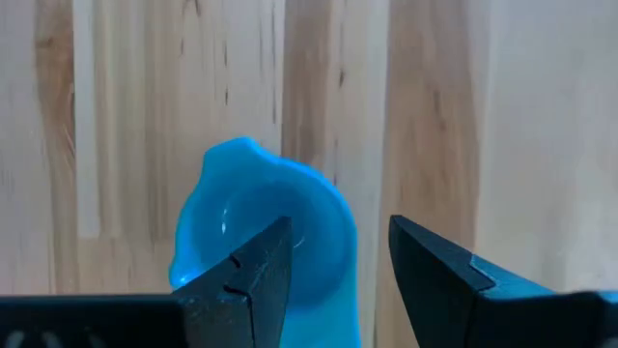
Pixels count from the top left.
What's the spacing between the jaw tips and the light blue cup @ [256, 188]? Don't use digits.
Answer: Four centimetres.
